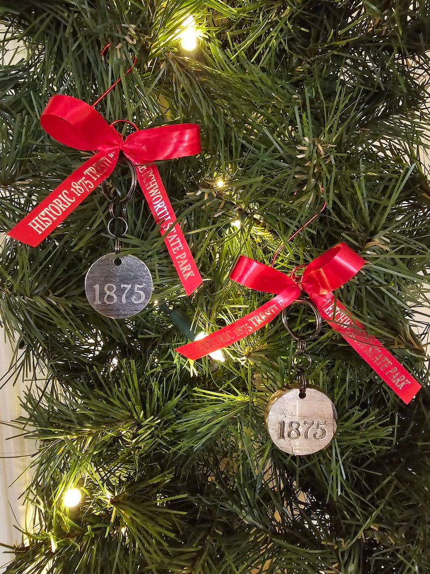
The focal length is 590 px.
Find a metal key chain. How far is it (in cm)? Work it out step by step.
Position in the image: (118, 269)
Endpoints: (117, 318), (125, 157)
Apparent size = sqrt((125 - 117)^2 + (318 - 157)^2) = 161 px
Physical size ≈ 9.0 cm
Distance from the camera = focal length * physical size / apparent size = 590 * 9.0 / 161 = 33.0 cm
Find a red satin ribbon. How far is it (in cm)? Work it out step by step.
Position in the image: (324, 300)
Endpoints: (231, 278), (418, 383)
Apparent size = sqrt((418 - 231)^2 + (383 - 278)^2) = 214 px
Physical size ≈ 11.9 cm
Distance from the camera = focal length * physical size / apparent size = 590 * 11.9 / 214 = 32.8 cm
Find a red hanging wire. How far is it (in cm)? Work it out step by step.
Position in the image: (298, 231)
Endpoints: (271, 266), (323, 190)
Apparent size = sqrt((323 - 271)^2 + (266 - 190)^2) = 92 px
Physical size ≈ 5.2 cm
Distance from the camera = focal length * physical size / apparent size = 590 * 5.2 / 92 = 33.3 cm
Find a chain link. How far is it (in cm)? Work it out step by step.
Position in the image: (302, 342)
Endpoints: (300, 397), (304, 298)
Apparent size = sqrt((304 - 300)^2 + (397 - 298)^2) = 99 px
Physical size ≈ 5.6 cm
Distance from the camera = focal length * physical size / apparent size = 590 * 5.6 / 99 = 33.4 cm
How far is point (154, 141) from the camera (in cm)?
30.9
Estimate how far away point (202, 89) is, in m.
0.31
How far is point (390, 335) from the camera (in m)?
0.32
